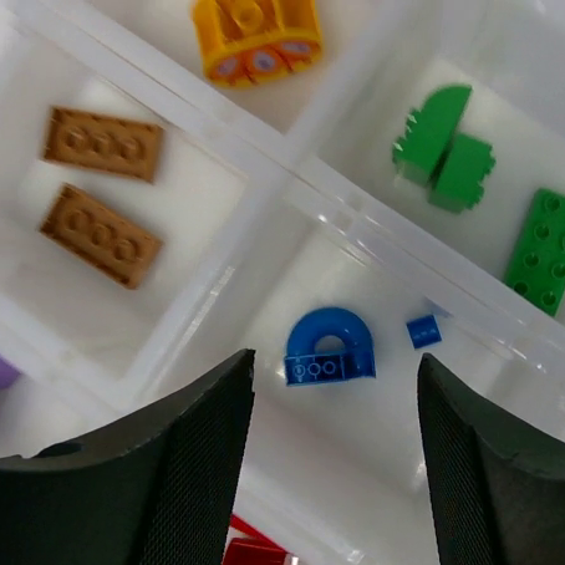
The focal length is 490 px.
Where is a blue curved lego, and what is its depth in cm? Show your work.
Pixel: (309, 366)
Edges: (286, 348), (373, 341)
Span in pixels = √((373 − 286)² + (348 − 341)²) = 87 px
True span ≈ 4.7 cm
Distance = focal length × true span ÷ span in pixels = 490 × 4.7 ÷ 87 = 26.5 cm
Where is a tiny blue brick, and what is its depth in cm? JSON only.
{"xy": [424, 332], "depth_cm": 26.4}
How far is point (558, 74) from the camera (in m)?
0.22
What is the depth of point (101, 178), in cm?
27.8
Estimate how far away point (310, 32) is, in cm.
23.4
